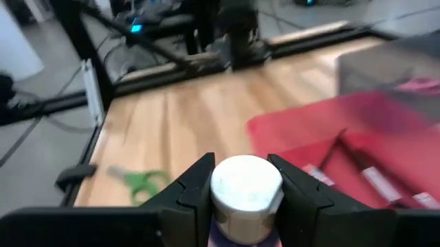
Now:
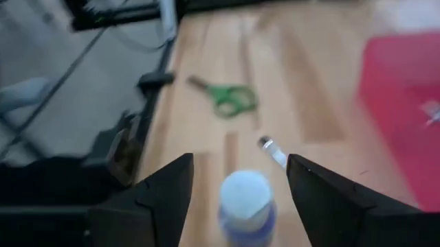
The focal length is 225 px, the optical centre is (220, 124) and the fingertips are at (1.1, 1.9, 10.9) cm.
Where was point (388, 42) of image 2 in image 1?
[266, 119]
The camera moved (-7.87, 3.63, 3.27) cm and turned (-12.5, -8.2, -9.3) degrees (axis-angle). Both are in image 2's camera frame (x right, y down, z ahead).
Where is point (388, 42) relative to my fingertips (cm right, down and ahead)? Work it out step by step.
Match in image 1: (266, 119)
Lens distortion: small
Corrected for the turn = (266, 119) rotated by (12.5, 8.2, 9.3) degrees = (307, 79)
Disparity in x = 307 - 388 = -81 px
Pixels from centre = 307 - 220 = 87 px
Depth = (focal length · move right - pixels from centre · move ahead) / disparity = (225 · (-7.87) - 87 · 3.27) / (-81) = (-1770.75 - 284.49) / (-81) = -2055.24 / (-81) = 25.4 cm
Right of the camera ≈ 19.2 cm
Down from the camera ≈ -9.5 cm
From the fingertips = (right, down, depth) - fingertips = (19.2, -9.5, 25.4) - (1.1, 1.9, 10.9) = (18.1, -11.4, 14.5) cm
Is that point where the fingertips would close? no
